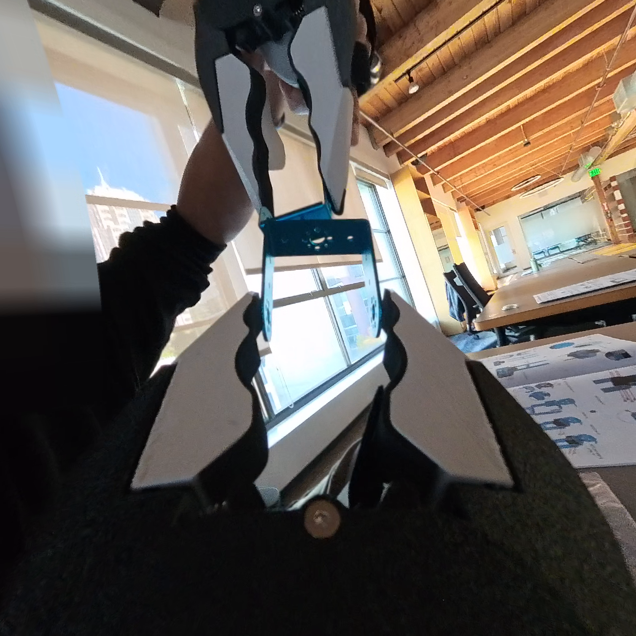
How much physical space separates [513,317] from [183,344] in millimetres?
1668

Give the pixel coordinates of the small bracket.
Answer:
[296, 217]

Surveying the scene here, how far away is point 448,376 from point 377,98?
15.185 ft

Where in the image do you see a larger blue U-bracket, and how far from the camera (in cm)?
(316,240), 16.8 cm

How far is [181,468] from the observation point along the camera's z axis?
0.208 ft

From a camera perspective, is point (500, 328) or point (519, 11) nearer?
point (500, 328)

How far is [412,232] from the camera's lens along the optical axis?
489.4 cm

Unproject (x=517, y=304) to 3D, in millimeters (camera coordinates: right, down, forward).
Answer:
(791, -56, 1192)

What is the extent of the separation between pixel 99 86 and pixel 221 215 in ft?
7.188

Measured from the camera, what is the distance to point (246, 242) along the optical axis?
8.019 feet

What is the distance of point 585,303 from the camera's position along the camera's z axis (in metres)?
0.905

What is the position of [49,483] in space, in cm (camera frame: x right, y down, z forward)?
(-25.9, 16.0, 30.2)

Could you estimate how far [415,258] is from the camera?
16.293 ft

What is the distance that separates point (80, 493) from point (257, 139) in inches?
7.96

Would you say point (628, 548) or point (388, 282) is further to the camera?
point (388, 282)

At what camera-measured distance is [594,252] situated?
4245 millimetres

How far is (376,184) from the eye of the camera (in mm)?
4486

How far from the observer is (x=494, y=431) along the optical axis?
6.9 cm

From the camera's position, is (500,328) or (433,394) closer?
(433,394)
